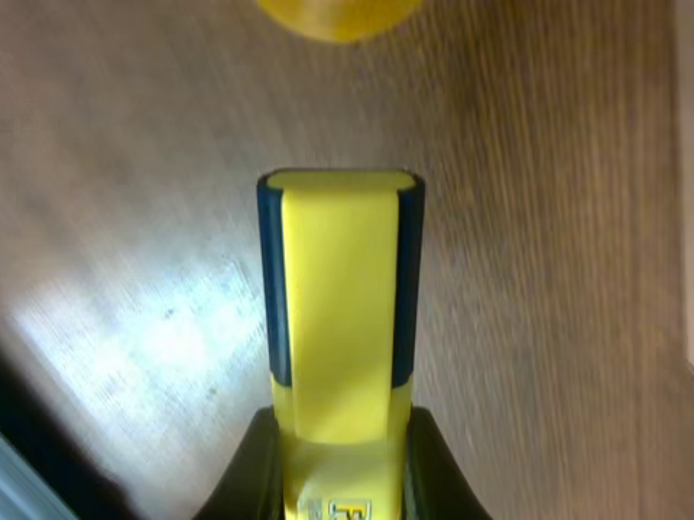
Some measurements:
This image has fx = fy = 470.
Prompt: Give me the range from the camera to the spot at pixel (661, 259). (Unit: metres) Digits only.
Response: 0.147

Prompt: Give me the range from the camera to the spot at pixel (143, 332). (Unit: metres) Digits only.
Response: 0.186

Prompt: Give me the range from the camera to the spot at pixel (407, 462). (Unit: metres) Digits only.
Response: 0.074

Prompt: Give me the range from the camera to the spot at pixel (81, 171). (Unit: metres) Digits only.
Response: 0.155

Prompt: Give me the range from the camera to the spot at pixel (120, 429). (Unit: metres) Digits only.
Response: 0.216

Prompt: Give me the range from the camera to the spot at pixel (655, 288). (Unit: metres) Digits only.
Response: 0.153

